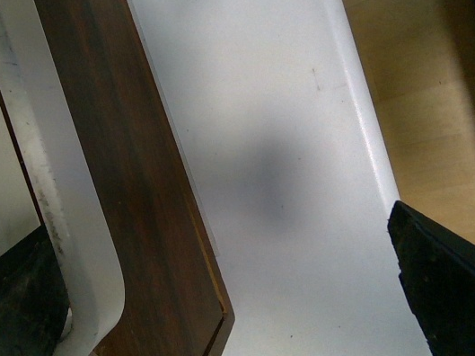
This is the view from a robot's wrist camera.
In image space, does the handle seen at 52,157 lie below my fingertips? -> No
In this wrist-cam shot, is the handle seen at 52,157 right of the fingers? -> No
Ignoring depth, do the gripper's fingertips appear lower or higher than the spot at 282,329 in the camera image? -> Higher
